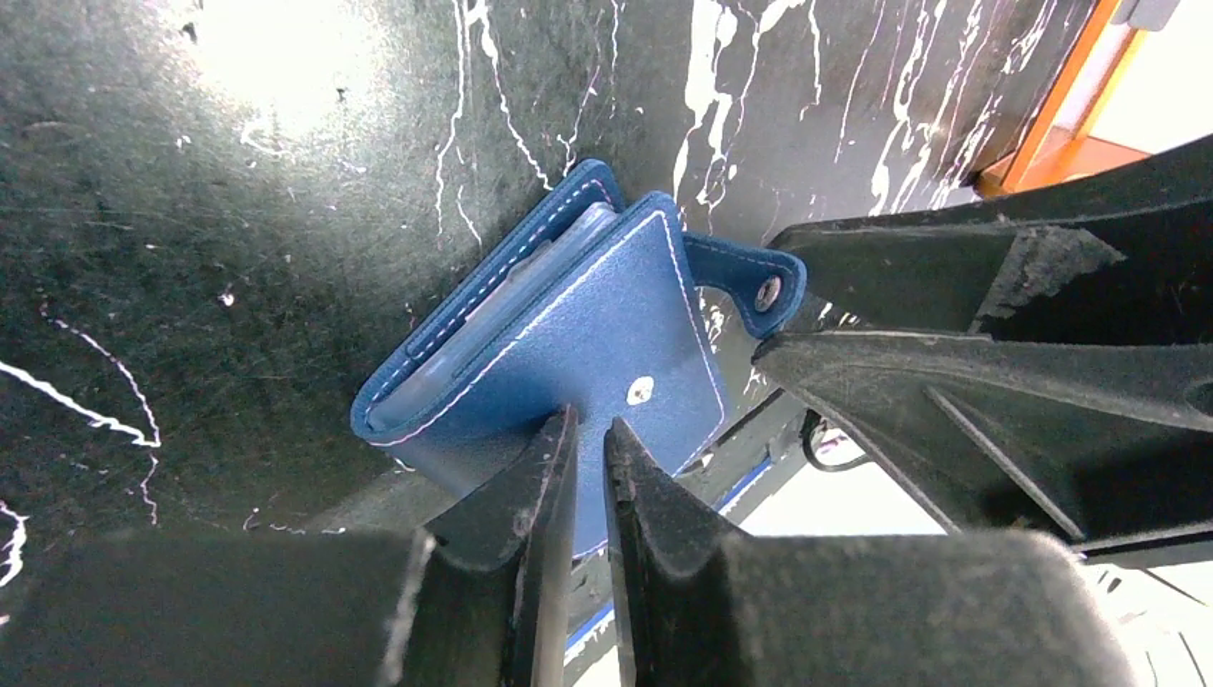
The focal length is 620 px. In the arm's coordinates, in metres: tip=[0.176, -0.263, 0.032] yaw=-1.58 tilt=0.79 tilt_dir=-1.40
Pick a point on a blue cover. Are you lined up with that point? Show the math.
Blue cover: pixel (608, 332)
Going straight down, the gripper lands at: (582, 421)
Offset right in the picture ≈ 0.009 m
Offset up in the picture ≈ 0.023 m
Picture right, in the arm's axes = (cos(yaw), sin(yaw)) = (cos(-1.58), sin(-1.58)) = (-0.009, -1.000)
Picture up, in the arm's axes = (-sin(yaw), cos(yaw)) = (1.000, -0.009)
Move = offset right × picture right + offset up × picture up = 0.009 × (-0.009, -1.000) + 0.023 × (1.000, -0.009) = (0.023, -0.009) m
Target = tip + move = (0.176, -0.263) + (0.023, -0.009) = (0.199, -0.272) m
Distance to move = √(0.023² + (-0.009)²) = 0.025 m
Lined up (within 0.02 m)? 0.025 ≥ 0.02, so no
